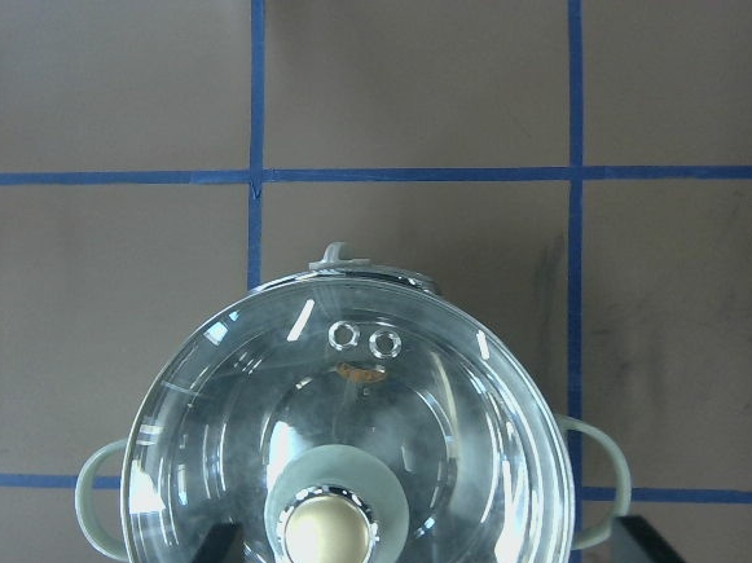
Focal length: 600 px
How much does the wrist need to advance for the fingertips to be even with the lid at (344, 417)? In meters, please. Approximately 0.230m
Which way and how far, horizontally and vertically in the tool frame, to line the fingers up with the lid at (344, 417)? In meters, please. Left 0.035m, then down 0.033m
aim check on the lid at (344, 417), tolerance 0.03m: No
